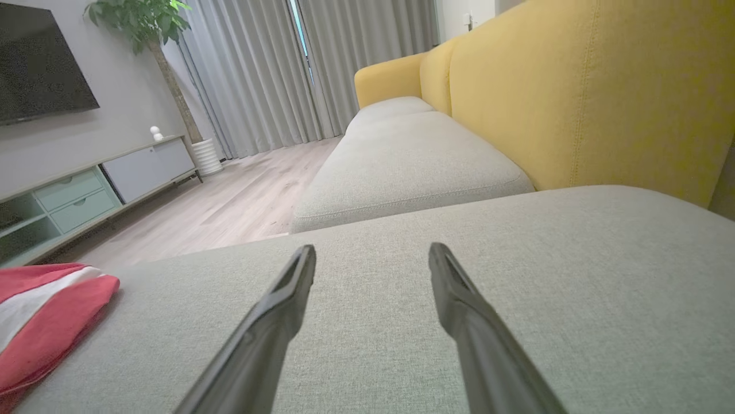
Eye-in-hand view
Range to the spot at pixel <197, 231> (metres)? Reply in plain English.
I'd estimate 1.66 m.

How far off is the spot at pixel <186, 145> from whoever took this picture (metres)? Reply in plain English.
Around 2.68 m.

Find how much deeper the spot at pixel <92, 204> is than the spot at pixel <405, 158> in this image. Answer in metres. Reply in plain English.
My estimate is 1.07 m.

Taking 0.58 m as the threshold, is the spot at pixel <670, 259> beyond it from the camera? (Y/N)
N

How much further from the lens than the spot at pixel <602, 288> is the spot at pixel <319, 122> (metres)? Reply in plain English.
The gap is 3.28 m.

